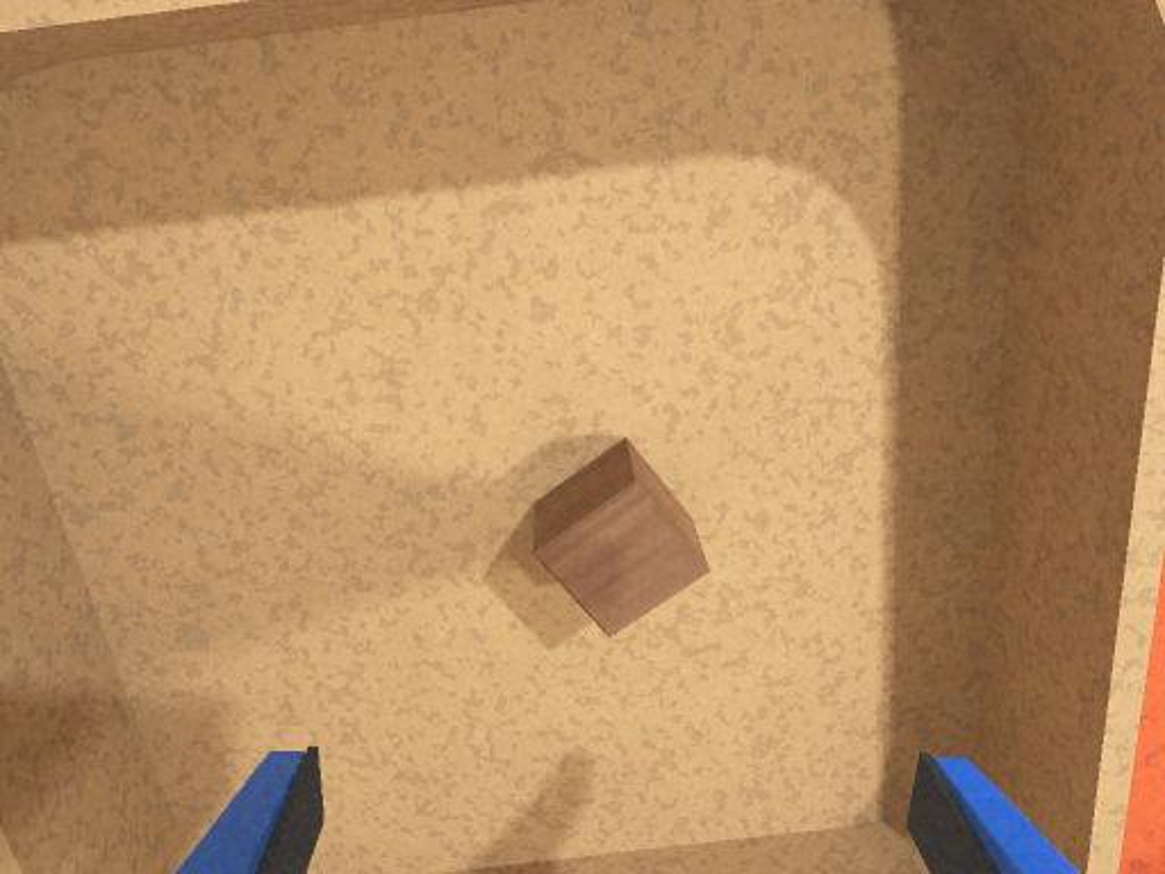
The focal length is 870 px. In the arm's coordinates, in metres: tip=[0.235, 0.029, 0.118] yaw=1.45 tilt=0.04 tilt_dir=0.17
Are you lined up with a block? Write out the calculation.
Block: pixel (617, 538)
Where the gripper would land: (598, 558)
Offset right in the picture ≈ 0.004 m
Offset up in the picture ≈ 0.006 m
Picture right, in the arm's axes = (cos(yaw), sin(yaw)) = (cos(1.45), sin(1.45)) = (0.121, 0.993)
Picture up, in the arm's axes = (-sin(yaw), cos(yaw)) = (-0.993, 0.121)
Move = offset right × picture right + offset up × picture up = 0.004 × (0.121, 0.993) + 0.006 × (-0.993, 0.121) = (-0.005, 0.005) m
New position = tip + move = (0.235, 0.029) + (-0.005, 0.005) = (0.230, 0.034) m
Distance to move = √((-0.005)² + 0.005²) = 0.007 m
Lined up (within 0.02 m)? 0.007 < 0.02, so yes
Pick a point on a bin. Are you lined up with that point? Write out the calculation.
Bin: pixel (526, 294)
Where the gripper would land: (598, 558)
Offset right in the picture ≈ -0.016 m
Offset up in the picture ≈ 0.051 m
Picture right, in the arm's axes = (cos(yaw), sin(yaw)) = (cos(1.45), sin(1.45)) = (0.121, 0.993)
Picture up, in the arm's axes = (-sin(yaw), cos(yaw)) = (-0.993, 0.121)
Move = offset right × picture right + offset up × picture up = -0.016 × (0.121, 0.993) + 0.051 × (-0.993, 0.121) = (-0.053, -0.010) m
New position = tip + move = (0.235, 0.029) + (-0.053, -0.010) = (0.182, 0.019) m
Distance to move = √((-0.053)² + (-0.010)²) = 0.054 m
Lined up (within 0.02 m)? 0.054 ≥ 0.02, so no
